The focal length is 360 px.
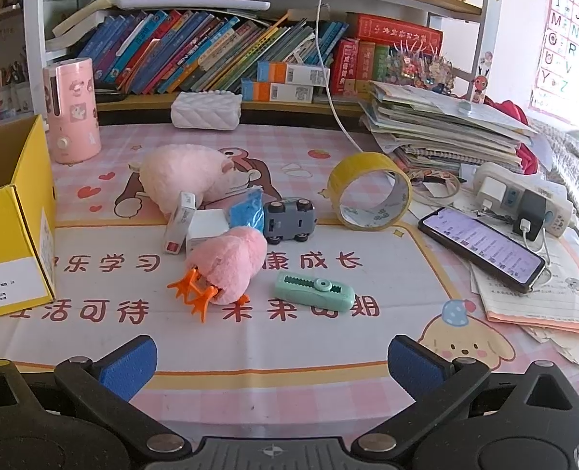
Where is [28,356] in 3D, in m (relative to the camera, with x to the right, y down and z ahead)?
(-0.200, 0.091, 0.211)

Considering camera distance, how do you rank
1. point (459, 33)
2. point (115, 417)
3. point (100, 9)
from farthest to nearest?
point (459, 33), point (100, 9), point (115, 417)

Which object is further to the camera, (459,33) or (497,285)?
(459,33)

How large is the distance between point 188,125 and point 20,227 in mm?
432

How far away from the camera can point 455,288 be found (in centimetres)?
33.3

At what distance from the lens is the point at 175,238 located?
321 mm

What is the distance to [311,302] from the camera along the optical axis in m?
0.29

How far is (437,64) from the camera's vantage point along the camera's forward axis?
68.2 cm

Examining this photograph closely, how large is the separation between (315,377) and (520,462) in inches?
8.16

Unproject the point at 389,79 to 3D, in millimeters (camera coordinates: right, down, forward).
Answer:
(214, -331, 694)

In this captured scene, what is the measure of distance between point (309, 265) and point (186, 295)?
127 millimetres

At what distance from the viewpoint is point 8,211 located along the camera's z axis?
0.658 ft

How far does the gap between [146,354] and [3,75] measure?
39.78 inches

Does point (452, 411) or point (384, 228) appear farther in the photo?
point (384, 228)

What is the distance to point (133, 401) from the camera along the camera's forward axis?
203 millimetres

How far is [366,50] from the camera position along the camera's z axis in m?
0.73

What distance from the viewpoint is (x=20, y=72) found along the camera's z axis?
671 mm

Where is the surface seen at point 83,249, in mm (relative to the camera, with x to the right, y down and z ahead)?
(-208, 13, 323)

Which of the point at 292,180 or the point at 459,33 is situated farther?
the point at 459,33

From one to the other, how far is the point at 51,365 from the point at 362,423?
227 mm

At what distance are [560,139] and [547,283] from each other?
780 millimetres

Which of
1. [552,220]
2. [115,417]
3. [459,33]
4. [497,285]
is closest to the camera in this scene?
[115,417]

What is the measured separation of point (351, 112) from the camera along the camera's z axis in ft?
2.31
